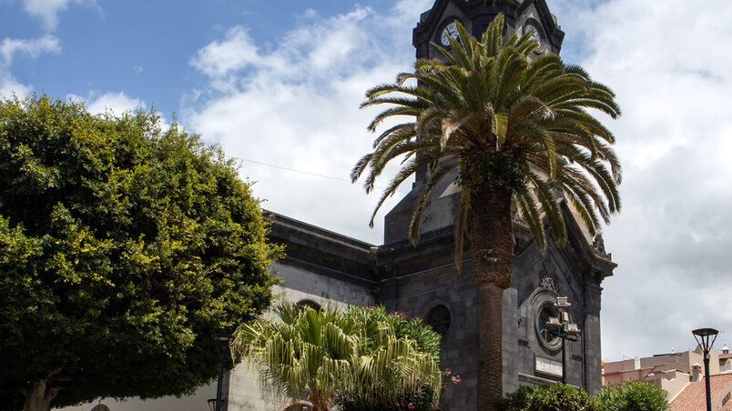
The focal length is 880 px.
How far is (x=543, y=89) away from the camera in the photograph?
20107mm

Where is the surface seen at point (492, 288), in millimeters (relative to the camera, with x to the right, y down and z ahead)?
(2882, 1903, 19860)

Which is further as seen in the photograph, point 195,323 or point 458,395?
point 458,395

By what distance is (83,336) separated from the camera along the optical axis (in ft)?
63.5

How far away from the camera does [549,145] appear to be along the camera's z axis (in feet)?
61.2

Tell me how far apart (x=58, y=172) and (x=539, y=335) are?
1505 centimetres

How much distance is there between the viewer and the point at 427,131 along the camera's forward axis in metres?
21.0

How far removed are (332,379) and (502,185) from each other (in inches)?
240

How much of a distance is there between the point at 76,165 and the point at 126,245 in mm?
2361

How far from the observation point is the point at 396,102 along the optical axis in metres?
21.3

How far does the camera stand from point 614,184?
2139 cm

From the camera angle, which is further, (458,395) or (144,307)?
(458,395)

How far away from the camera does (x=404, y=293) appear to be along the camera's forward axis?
28208mm

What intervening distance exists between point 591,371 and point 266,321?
1349 centimetres

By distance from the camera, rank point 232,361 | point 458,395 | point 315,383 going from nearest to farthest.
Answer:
point 315,383 < point 232,361 < point 458,395

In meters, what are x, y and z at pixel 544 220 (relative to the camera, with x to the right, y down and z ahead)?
(5.91, 0.50, 28.73)

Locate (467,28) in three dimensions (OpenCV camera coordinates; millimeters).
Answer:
(3559, -6183, 30675)

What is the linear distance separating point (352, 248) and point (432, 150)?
786 centimetres

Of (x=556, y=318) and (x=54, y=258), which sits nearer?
(x=54, y=258)

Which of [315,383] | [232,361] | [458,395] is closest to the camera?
[315,383]

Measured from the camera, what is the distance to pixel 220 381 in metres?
17.7

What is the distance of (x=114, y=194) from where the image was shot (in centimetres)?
2019

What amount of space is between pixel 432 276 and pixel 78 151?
38.2 ft
